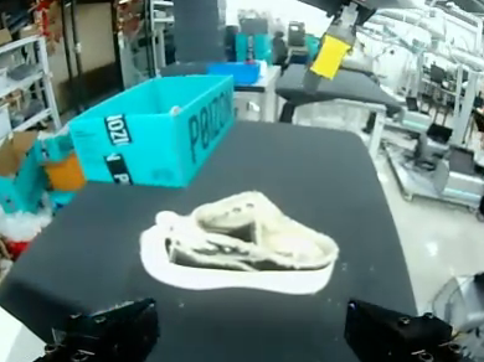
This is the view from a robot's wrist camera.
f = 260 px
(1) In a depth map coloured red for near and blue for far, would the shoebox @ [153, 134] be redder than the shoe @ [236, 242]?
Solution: No.
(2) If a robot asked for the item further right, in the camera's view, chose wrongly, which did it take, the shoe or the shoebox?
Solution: The shoebox.
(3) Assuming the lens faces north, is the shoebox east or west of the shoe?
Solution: West.
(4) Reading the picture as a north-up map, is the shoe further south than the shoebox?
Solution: Yes.
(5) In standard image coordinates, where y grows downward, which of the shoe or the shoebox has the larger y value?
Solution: The shoe.
